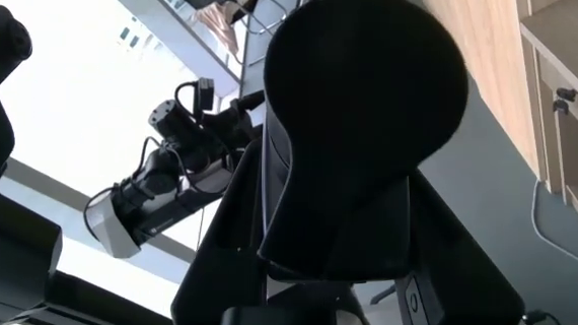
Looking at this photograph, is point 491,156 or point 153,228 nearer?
point 153,228

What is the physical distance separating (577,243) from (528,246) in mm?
121

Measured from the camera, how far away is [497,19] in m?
0.673

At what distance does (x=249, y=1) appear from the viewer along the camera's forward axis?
8.809ft

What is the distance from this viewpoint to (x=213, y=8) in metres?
2.667

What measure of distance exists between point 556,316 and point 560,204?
32.4 centimetres

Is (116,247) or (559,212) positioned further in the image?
(559,212)

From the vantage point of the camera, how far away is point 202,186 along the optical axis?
571 millimetres

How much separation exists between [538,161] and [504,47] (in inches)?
14.01

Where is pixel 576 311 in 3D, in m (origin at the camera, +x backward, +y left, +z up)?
(-0.876, -0.784, -0.405)

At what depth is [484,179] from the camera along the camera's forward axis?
48.35 inches

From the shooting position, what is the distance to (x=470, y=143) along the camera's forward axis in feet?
4.398

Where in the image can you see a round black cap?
[363,93]

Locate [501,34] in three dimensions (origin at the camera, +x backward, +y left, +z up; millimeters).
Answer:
(-684, -450, 272)

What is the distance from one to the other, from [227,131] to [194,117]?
5.8 centimetres

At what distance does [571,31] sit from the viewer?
1.879 ft

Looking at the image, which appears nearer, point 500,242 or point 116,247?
point 116,247

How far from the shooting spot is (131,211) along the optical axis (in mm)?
606
